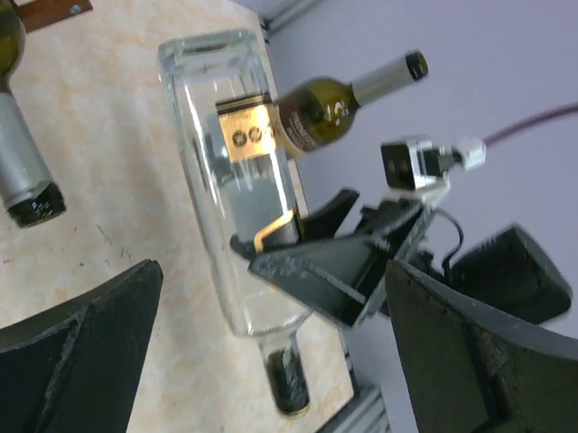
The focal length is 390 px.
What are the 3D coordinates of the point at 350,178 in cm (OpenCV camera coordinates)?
(11.2, -7.0, 72.0)

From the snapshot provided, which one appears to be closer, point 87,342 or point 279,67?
point 87,342

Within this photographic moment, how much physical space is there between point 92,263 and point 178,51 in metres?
0.242

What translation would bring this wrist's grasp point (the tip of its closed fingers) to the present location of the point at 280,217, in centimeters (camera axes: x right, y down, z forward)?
(0.1, -1.8, 10.5)

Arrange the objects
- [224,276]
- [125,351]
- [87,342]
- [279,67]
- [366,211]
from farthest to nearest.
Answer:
[279,67] → [366,211] → [224,276] → [125,351] → [87,342]

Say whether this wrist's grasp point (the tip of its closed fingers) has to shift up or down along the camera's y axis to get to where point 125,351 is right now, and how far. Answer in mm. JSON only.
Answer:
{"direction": "down", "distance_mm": 20}

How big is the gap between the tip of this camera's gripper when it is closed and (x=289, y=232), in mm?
111

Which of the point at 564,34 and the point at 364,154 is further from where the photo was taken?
the point at 364,154

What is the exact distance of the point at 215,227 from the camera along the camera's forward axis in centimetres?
25.0

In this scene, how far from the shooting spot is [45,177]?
208mm

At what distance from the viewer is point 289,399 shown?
29.2 centimetres

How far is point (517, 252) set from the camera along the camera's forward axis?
0.288 meters

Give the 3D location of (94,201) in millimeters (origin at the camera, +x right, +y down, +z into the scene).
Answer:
(-201, -15, 392)

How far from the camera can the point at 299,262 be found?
9.94 inches

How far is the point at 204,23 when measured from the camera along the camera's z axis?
593 mm

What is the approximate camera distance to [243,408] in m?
0.478

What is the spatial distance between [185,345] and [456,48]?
0.571 metres

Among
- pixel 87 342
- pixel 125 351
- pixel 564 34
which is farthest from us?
pixel 564 34

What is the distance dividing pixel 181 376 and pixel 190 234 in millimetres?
164

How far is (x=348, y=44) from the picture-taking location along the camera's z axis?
2.297 ft

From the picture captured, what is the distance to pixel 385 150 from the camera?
34.0 centimetres

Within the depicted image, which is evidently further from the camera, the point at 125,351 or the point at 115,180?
the point at 115,180

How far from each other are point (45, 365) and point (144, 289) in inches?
2.23

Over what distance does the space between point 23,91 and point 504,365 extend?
439 millimetres

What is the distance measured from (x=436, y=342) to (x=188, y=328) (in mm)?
387

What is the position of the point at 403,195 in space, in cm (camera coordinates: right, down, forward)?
(9.4, -1.7, 32.6)

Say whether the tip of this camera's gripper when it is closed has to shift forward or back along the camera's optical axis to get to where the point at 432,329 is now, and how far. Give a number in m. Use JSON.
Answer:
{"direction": "back", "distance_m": 0.043}
